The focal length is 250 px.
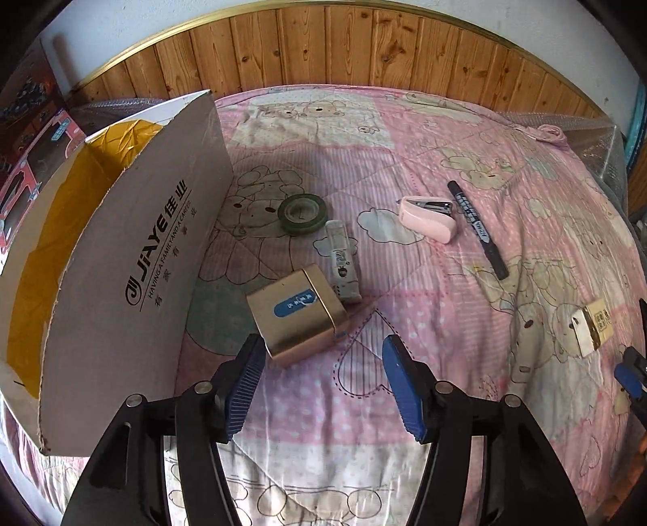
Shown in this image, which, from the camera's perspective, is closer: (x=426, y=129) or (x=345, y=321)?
(x=345, y=321)

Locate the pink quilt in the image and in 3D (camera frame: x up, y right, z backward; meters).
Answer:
(404, 134), at (0.219, 0.128, -0.329)

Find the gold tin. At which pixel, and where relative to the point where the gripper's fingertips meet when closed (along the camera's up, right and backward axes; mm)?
(297, 318), offset (9, -15, -12)

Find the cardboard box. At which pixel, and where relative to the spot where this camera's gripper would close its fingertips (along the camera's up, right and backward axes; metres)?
(134, 259), offset (0.044, -0.115, 0.011)

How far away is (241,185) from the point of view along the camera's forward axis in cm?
27.2

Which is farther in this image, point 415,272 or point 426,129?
point 426,129

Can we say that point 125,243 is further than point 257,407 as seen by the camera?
No

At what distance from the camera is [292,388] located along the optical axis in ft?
0.531

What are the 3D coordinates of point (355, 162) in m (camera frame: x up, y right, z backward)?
(0.139, 0.040, -0.286)

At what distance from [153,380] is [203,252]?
0.418 feet

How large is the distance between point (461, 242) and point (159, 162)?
0.274 metres

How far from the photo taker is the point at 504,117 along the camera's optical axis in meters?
0.406

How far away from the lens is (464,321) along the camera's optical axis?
18.2 centimetres

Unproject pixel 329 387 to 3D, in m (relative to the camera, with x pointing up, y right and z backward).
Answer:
(-0.080, 0.004, -0.162)

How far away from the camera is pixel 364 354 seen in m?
0.174

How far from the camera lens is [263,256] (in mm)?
218

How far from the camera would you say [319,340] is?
0.495 ft

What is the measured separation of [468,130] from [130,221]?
529mm

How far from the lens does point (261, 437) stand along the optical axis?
0.470 ft

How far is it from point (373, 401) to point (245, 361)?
106 mm
